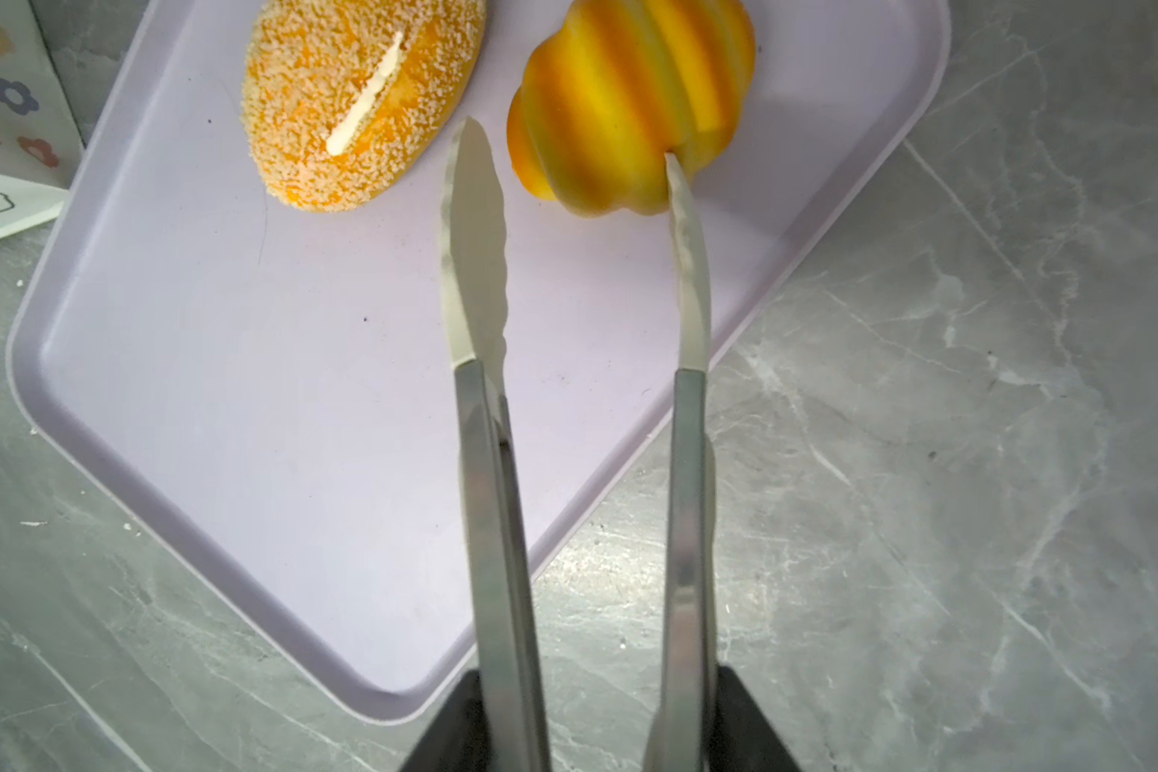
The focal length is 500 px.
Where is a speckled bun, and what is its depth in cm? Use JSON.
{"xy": [364, 89], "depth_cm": 16.9}
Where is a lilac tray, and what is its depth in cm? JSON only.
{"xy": [271, 438], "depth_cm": 24.6}
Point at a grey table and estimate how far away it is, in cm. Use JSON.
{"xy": [1008, 514], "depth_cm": 20.5}
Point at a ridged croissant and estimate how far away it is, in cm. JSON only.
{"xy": [627, 89], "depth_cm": 14.7}
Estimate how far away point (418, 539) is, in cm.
24.4
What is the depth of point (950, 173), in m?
0.189
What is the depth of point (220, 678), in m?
0.279
